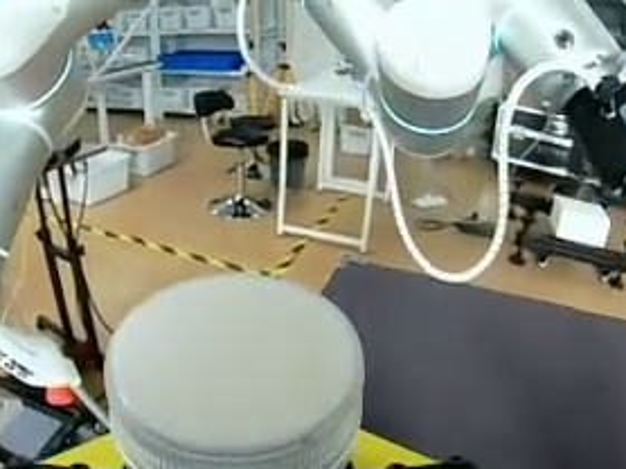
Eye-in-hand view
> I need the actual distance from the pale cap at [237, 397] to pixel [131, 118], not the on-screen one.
456.8 cm.
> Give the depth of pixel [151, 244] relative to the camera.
226.0 cm.
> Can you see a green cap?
No.
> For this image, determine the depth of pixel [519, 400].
43.9 cm.
